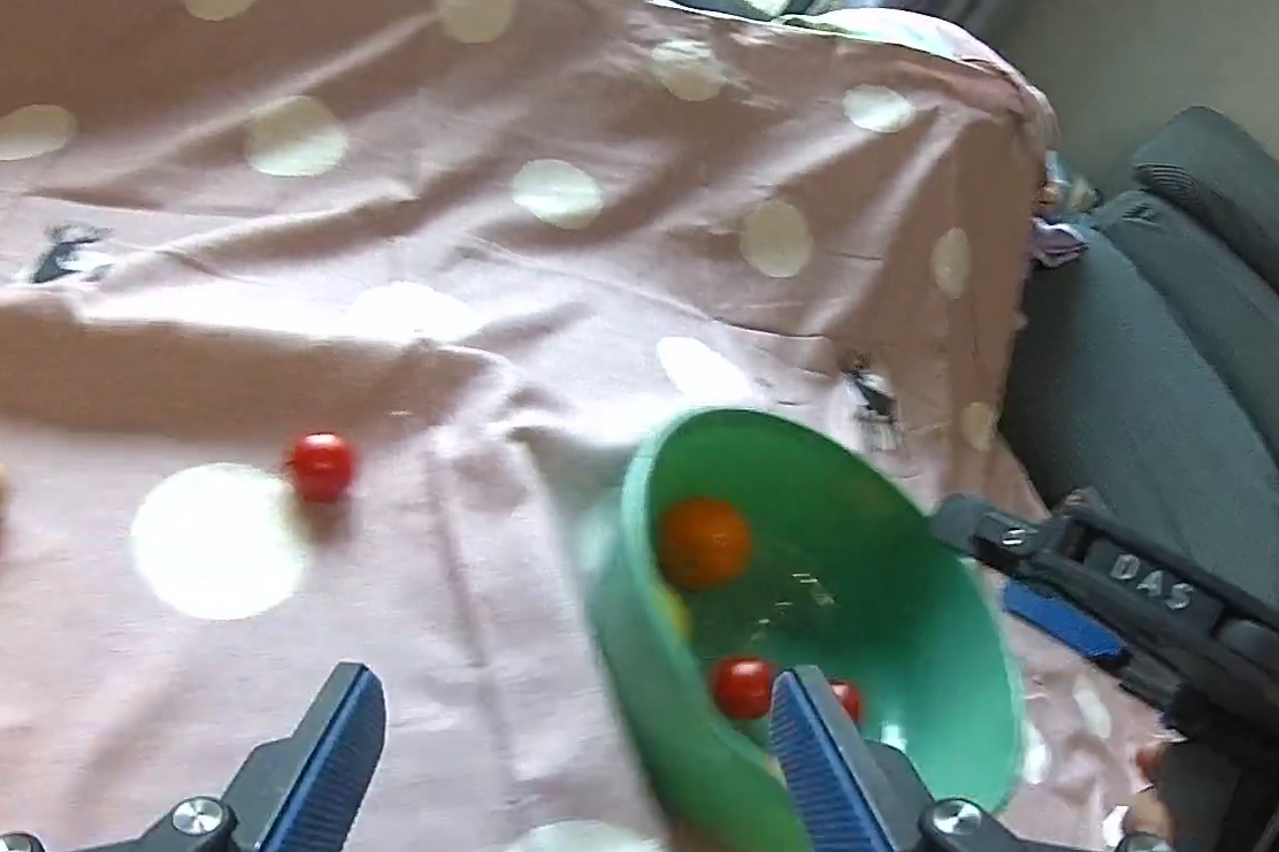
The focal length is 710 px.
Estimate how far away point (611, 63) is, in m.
0.525
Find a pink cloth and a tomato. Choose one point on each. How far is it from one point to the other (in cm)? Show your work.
Pink cloth: at (427, 193), depth ≈ 43.1 cm
Tomato: at (319, 463), depth ≈ 26.0 cm
Gap across the image ≈ 18.9 cm
Depth gap = 43.1 - 26.0 = 17.1 cm
Total distance = √(gap across the image² + depth gap²) = √(18.9² + 17.1²) = 25.5 cm
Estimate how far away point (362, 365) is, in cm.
29.5
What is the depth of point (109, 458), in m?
0.233
